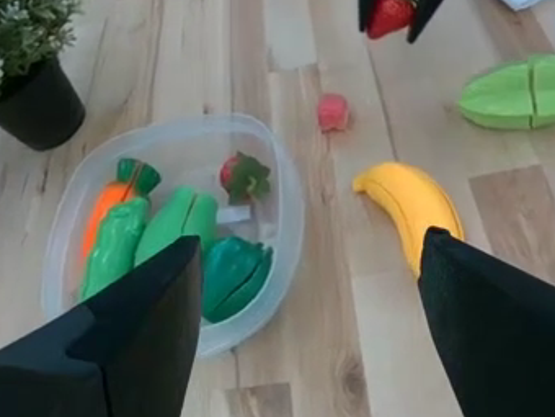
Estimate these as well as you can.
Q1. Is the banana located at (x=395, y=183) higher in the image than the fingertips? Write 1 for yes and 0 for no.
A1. 1

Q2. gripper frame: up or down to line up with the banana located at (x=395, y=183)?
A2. down

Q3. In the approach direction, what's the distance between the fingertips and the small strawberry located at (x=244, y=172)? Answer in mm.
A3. 245 mm

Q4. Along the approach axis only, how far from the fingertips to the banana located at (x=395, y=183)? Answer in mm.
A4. 213 mm

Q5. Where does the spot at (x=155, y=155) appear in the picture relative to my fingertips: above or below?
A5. above

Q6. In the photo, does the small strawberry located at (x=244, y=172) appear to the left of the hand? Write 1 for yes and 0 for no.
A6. 1

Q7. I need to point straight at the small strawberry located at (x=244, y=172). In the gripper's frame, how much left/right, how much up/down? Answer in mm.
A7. 21 mm to the left, then 75 mm down

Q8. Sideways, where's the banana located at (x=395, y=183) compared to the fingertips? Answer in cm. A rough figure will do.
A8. 8 cm to the right

